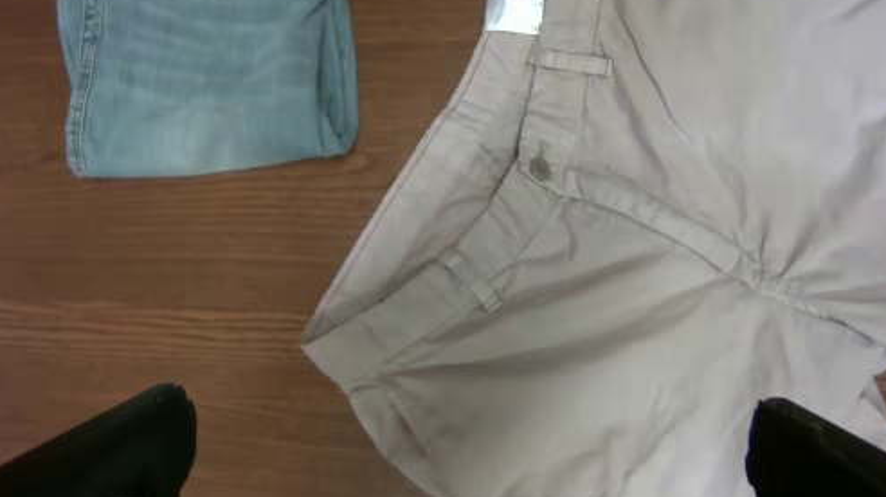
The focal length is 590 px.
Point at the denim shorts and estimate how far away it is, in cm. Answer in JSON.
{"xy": [207, 33], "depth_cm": 44.4}
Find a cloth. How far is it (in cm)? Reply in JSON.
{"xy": [715, 207], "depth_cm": 42.1}
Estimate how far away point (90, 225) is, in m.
0.463
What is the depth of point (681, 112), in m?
0.429
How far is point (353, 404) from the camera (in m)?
0.432
